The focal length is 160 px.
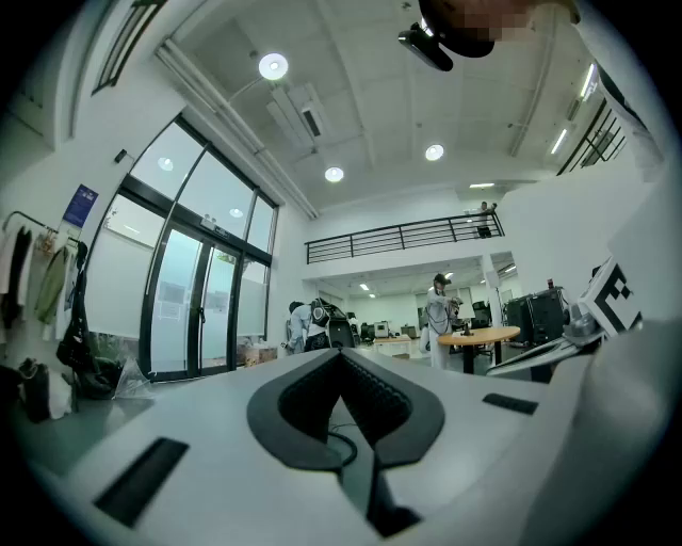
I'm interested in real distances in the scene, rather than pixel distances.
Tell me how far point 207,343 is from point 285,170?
15.070 ft

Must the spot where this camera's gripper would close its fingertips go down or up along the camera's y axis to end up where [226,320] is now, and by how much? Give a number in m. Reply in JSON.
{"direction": "down", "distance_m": 0.904}

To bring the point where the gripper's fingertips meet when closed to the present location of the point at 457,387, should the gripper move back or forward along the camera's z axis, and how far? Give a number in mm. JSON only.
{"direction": "back", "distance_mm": 60}

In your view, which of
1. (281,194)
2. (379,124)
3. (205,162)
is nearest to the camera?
(205,162)

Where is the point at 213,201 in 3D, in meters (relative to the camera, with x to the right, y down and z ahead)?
(-2.550, -1.412, 2.611)

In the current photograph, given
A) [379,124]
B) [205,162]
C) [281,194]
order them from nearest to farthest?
[205,162] < [379,124] < [281,194]

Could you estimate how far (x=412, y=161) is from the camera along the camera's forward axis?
4257 mm

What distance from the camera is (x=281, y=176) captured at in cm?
400.2

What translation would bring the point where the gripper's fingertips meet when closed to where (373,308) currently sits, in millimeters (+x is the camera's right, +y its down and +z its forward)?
(1263, 1407, 6019)

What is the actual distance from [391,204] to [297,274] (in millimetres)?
3860

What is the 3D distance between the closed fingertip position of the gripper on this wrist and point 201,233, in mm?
3448

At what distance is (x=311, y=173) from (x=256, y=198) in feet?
6.335

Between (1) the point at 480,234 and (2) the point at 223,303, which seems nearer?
(2) the point at 223,303

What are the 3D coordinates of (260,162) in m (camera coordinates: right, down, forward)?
(-2.067, -2.805, 3.468)

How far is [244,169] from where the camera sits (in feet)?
10.684

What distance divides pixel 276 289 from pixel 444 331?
3.642 meters

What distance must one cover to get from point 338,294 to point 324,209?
3497 millimetres

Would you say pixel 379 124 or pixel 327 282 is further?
pixel 327 282

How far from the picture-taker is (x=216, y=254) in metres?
2.661

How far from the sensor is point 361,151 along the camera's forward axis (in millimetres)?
4023

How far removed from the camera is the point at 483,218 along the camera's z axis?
4.142m

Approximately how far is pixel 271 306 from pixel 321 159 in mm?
4325

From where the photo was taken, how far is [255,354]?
109.27 inches

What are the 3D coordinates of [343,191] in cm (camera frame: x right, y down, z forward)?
(10.2, -280.4, 534.2)

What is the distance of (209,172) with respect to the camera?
2.460 m

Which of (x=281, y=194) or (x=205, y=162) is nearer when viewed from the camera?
(x=205, y=162)

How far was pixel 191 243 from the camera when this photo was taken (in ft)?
7.110
